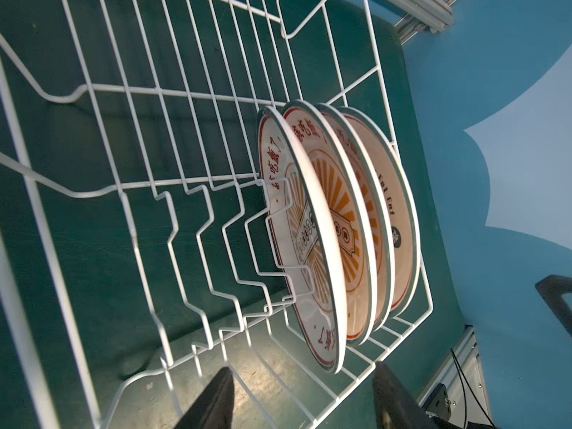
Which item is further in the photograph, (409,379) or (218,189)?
(409,379)

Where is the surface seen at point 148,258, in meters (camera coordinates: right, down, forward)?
(-0.121, 0.037, 0.221)

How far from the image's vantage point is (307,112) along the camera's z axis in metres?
0.17

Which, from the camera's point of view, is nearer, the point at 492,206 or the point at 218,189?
the point at 218,189

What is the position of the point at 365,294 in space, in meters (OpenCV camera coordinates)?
(0.052, 0.049, 0.150)

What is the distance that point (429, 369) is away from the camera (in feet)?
1.50

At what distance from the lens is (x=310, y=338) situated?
0.704 ft

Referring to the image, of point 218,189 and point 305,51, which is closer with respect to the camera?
point 218,189

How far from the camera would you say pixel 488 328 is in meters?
0.55

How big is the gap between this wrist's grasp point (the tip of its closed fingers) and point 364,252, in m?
0.08

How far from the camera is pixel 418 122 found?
1.985ft

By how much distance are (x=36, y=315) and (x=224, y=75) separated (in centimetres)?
25.9

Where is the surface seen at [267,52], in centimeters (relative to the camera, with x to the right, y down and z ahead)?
(-2.2, -19.1, 32.6)

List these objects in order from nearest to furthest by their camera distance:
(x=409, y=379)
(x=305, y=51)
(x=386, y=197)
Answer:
(x=386, y=197) → (x=305, y=51) → (x=409, y=379)

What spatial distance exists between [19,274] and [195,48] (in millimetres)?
237

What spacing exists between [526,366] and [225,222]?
29.65 inches

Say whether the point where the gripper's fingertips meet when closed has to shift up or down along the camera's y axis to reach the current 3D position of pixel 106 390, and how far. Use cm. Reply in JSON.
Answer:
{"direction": "down", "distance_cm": 7.2}

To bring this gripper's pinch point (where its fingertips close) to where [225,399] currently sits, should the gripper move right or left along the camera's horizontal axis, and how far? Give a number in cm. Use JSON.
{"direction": "left", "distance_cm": 2.6}

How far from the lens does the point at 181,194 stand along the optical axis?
242 mm

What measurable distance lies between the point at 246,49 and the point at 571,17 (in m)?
0.55

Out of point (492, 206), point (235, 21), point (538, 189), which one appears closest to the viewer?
point (235, 21)

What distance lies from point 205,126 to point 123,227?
120mm

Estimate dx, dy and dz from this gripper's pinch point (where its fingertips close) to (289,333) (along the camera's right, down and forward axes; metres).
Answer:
(-0.001, 0.081, 0.201)

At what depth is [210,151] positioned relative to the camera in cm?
26.2

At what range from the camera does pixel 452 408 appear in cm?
47.3

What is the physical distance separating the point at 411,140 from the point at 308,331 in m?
0.49

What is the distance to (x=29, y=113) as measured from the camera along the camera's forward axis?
194mm
